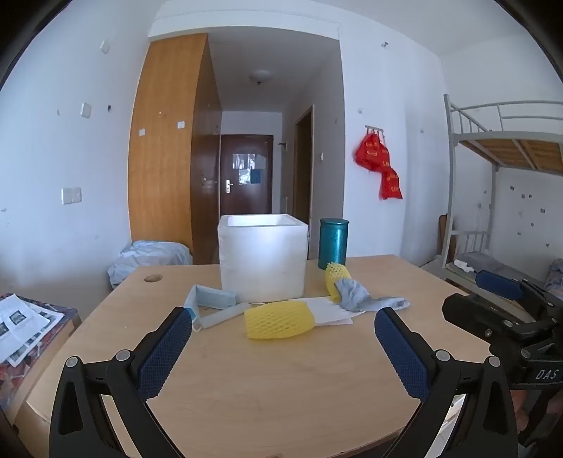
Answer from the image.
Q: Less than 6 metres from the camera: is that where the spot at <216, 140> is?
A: Yes.
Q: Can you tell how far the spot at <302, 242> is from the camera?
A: Roughly 42.6 centimetres from the viewpoint.
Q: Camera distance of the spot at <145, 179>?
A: It's about 147.9 centimetres away.
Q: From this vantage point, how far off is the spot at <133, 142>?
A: Around 136.0 centimetres.
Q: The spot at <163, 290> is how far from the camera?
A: Approximately 46.5 centimetres.
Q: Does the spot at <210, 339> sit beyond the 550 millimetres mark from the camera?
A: No.
